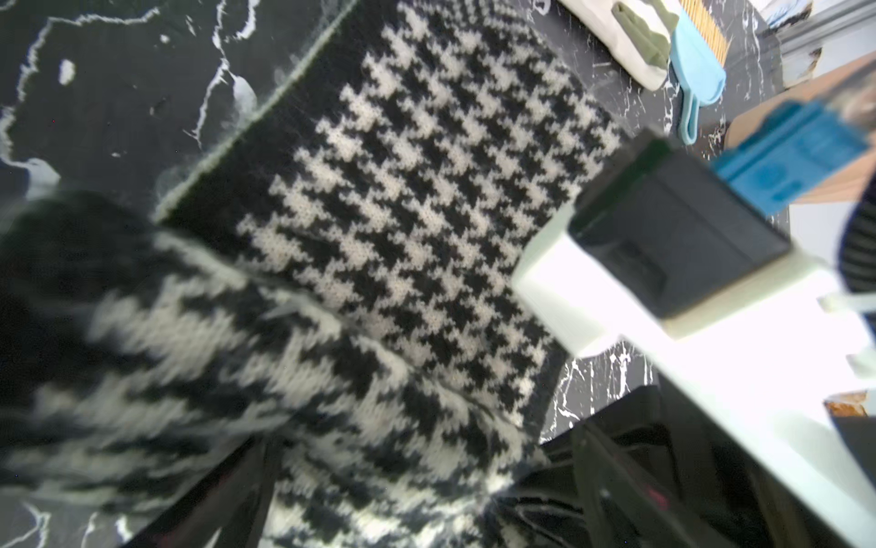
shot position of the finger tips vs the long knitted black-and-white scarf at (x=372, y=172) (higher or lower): lower
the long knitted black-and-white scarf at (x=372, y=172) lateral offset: left 29 mm
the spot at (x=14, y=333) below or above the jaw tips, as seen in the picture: above
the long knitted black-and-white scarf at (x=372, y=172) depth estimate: 154 mm
